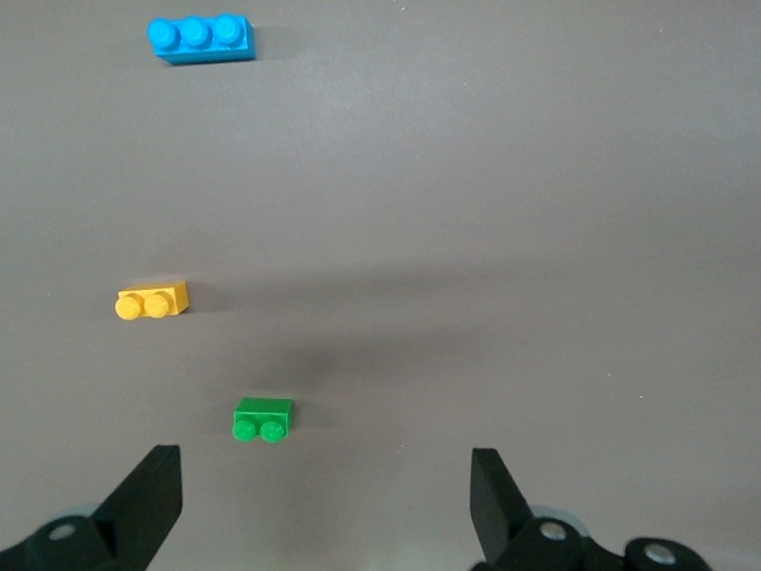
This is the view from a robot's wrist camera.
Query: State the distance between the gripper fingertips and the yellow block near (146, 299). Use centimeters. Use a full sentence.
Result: Measured at the fingertips, my distance to the yellow block near (146, 299) is 42.4 cm.
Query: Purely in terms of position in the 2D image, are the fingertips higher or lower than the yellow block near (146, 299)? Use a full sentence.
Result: In the 2D image, the fingertips appear lower than the yellow block near (146, 299).
